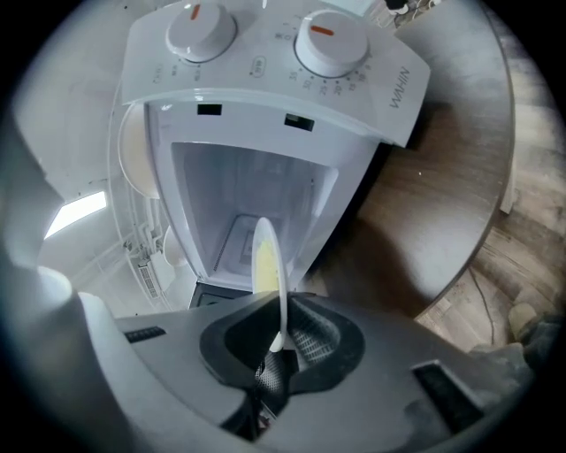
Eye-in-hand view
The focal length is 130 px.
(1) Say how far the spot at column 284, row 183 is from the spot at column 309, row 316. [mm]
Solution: about 380 mm
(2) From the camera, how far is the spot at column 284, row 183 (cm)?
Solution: about 40.6 cm
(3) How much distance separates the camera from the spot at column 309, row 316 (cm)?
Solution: about 7.5 cm
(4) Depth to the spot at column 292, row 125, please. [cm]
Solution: about 9.6 cm
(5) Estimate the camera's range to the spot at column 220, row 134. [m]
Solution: about 0.099 m
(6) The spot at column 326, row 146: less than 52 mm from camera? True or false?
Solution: false
